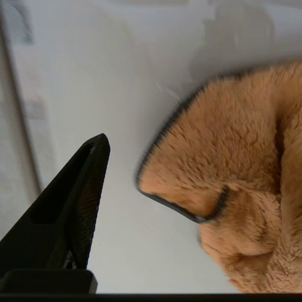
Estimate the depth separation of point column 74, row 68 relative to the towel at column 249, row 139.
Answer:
6.7 centimetres
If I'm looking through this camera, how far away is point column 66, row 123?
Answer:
19.8 centimetres
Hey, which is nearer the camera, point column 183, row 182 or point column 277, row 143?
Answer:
point column 277, row 143
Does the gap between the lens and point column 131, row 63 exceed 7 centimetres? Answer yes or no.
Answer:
yes
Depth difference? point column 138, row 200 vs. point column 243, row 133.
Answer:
8.6 centimetres
